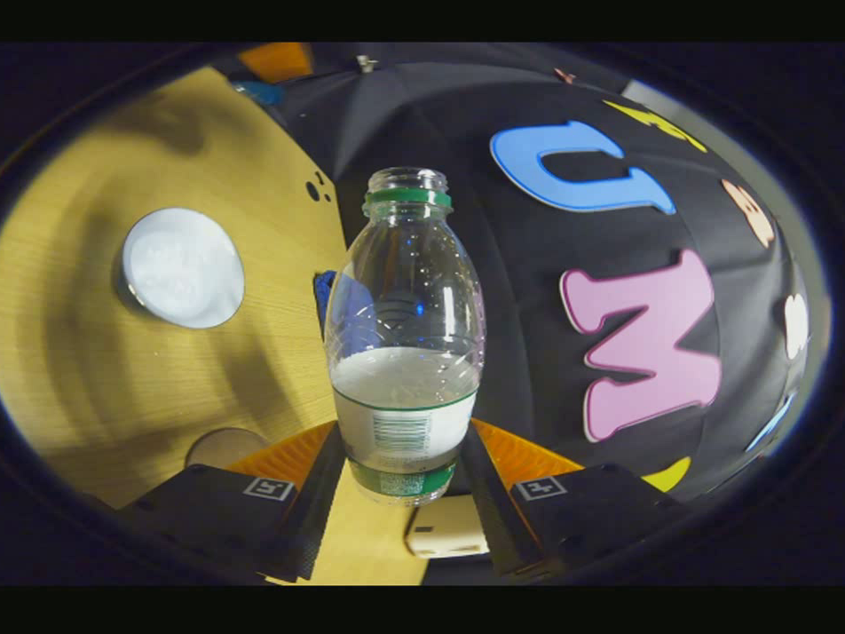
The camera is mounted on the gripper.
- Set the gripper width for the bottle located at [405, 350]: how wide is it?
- That'd be about 5.9 cm.
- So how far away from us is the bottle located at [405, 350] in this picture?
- Its depth is about 9.7 cm.
